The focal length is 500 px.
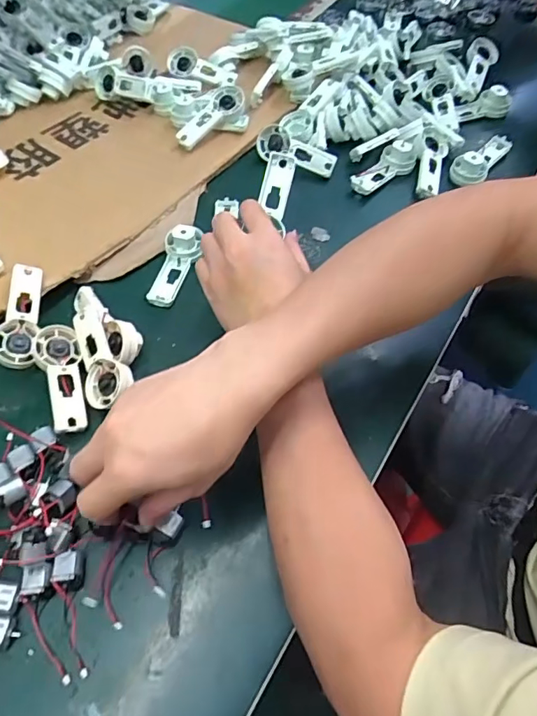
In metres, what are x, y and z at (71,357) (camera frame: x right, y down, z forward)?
(-0.169, 0.000, 0.432)

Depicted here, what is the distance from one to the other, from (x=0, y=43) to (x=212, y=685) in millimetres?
713

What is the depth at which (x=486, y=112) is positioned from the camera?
640 mm

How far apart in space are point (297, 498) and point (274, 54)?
59.3cm

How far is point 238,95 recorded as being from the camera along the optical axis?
584 millimetres

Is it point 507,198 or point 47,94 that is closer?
point 507,198

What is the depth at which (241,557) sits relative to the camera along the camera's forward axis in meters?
0.36

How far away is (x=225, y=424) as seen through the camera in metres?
0.28

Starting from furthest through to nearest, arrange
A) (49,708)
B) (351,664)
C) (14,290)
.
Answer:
(14,290), (49,708), (351,664)

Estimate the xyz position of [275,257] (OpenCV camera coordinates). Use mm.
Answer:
(5, -75, 376)

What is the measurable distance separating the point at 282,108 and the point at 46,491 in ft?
1.69

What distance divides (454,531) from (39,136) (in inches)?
26.15

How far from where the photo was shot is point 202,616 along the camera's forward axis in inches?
13.36

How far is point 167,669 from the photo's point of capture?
32.3cm

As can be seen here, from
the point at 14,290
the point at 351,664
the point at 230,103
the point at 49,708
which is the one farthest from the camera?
the point at 230,103

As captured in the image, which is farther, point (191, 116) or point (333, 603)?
point (191, 116)

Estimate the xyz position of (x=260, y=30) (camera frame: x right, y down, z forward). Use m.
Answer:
(-0.010, -0.425, 0.653)

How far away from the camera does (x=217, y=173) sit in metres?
0.58

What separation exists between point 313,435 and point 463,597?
270mm

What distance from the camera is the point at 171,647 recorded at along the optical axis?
32.9cm

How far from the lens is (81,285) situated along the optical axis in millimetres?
487

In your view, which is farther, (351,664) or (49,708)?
(49,708)

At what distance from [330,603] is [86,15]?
75.5 centimetres
